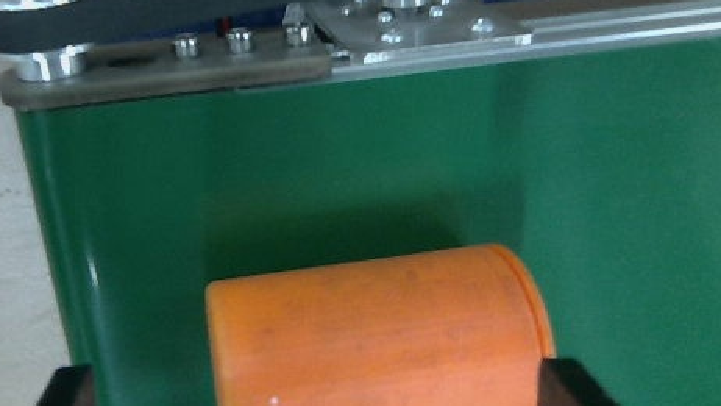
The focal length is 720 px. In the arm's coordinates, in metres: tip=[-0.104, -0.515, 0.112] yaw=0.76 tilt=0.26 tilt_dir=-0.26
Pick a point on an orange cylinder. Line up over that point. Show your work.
Orange cylinder: at (403, 349)
Spot straight below the gripper: (296, 335)
Offset right in the picture: about 0.026 m
Offset up in the picture: about -0.004 m
Picture right, in the arm's axes = (cos(yaw), sin(yaw)) = (cos(0.76), sin(0.76)) = (0.725, 0.689)
Picture up, in the arm's axes = (-sin(yaw), cos(yaw)) = (-0.689, 0.725)
Move = offset right * picture right + offset up * picture up = 0.026 * (0.725, 0.689) + (-0.004) * (-0.689, 0.725) = (0.022, 0.015) m
Target = tip + move = (-0.104, -0.515) + (0.022, 0.015) = (-0.082, -0.500) m
Length of the move = sqrt(0.022^2 + 0.015^2) = 0.027 m
Already lined up (within 0.02 m)? 0.027 >= 0.02, so no
